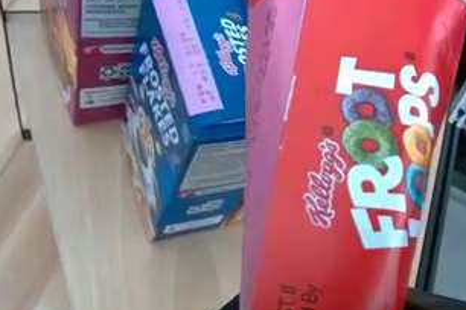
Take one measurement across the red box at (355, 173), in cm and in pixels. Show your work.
True size ~ 2.9 cm
Opposite edges: (247, 153), (428, 188)
Size in pixels = sqrt((428 - 247)**2 + (188 - 153)**2) = 184 px
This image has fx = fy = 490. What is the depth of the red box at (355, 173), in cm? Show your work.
Distance = focal length * true size / size in pixels = 490 * 2.9 / 184 = 7.7 cm
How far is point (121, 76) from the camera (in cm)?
25.6
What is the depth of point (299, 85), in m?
0.073
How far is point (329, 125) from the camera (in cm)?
7.3
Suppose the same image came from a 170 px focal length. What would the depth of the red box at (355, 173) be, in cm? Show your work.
Distance = focal length * true size / size in pixels = 170 * 2.9 / 184 = 2.7 cm
